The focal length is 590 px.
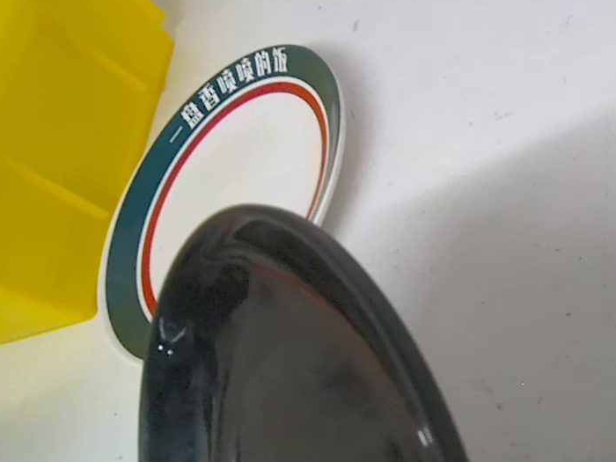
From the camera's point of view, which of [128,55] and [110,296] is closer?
[110,296]

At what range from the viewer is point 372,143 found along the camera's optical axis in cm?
31.0

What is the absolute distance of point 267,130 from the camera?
0.368 meters

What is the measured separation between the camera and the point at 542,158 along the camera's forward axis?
230 millimetres

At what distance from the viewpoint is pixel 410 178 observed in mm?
280

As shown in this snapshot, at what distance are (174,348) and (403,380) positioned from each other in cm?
10.0

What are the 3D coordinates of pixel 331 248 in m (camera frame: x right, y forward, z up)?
(0.005, 0.107, -0.003)

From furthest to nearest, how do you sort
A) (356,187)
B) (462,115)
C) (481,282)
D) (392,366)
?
(356,187)
(462,115)
(481,282)
(392,366)

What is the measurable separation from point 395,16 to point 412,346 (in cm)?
28.6

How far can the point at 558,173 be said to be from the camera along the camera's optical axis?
22.2 centimetres

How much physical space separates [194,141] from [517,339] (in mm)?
263

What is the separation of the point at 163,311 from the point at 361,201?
5.49 inches

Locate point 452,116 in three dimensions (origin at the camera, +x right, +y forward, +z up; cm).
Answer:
(6.7, 27.8, 5.0)

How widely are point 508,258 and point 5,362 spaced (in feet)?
1.263

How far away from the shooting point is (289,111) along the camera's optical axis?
0.359 metres

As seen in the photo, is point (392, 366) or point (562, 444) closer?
point (392, 366)

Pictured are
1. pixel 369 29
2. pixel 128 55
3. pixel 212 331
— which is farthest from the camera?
pixel 128 55

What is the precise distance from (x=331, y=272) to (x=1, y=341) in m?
0.427

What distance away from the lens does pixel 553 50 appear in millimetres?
252

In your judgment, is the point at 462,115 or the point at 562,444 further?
the point at 462,115

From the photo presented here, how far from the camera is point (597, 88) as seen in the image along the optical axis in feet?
0.742

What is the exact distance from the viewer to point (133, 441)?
13.35 inches

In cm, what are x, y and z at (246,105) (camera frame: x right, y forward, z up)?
(-3.0, 38.9, 6.7)
